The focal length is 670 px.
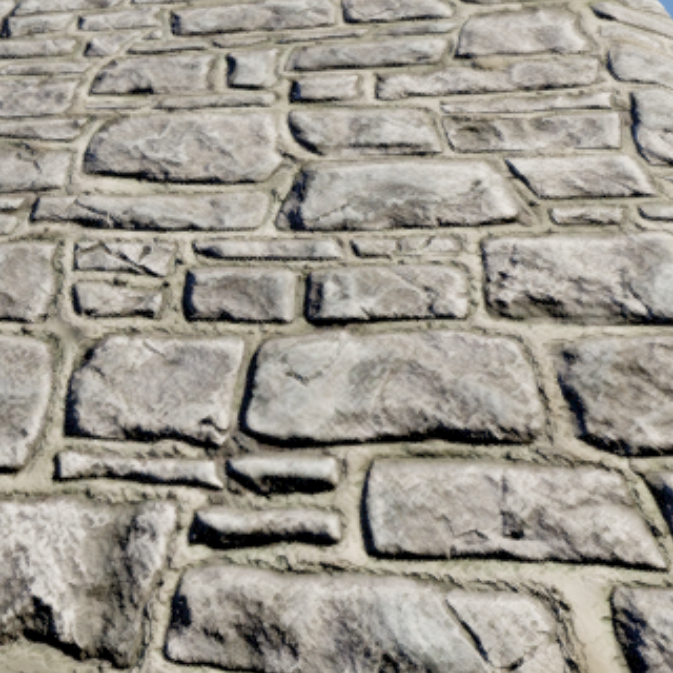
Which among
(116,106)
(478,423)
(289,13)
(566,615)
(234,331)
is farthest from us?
(289,13)

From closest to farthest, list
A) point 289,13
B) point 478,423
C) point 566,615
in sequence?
1. point 566,615
2. point 478,423
3. point 289,13

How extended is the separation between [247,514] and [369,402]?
496 millimetres

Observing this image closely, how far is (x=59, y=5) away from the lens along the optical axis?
3.85 metres

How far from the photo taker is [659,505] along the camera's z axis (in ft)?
6.39

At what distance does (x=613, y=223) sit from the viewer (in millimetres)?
2607

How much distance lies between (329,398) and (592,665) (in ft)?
2.86

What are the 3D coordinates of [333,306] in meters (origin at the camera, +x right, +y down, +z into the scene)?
(-0.02, -0.11, 2.33)

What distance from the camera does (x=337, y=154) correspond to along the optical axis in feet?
9.39

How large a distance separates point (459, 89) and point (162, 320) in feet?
6.02

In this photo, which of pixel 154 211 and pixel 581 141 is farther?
pixel 581 141

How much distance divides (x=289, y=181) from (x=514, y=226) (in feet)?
2.86

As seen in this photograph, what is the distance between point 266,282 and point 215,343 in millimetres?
315

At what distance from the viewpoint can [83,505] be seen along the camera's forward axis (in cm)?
184

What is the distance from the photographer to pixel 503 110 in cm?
306

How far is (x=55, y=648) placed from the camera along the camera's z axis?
1.62 m

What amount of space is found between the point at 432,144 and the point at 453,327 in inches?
39.3

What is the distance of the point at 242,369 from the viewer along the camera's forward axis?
7.06ft

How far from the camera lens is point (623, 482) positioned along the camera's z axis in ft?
6.50

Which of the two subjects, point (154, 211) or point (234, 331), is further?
point (154, 211)

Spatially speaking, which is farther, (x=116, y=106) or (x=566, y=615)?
(x=116, y=106)

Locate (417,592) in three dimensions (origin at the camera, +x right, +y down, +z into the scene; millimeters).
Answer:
(174, 604, 1772)

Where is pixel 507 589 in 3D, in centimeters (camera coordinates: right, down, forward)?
(38, 59, 179)
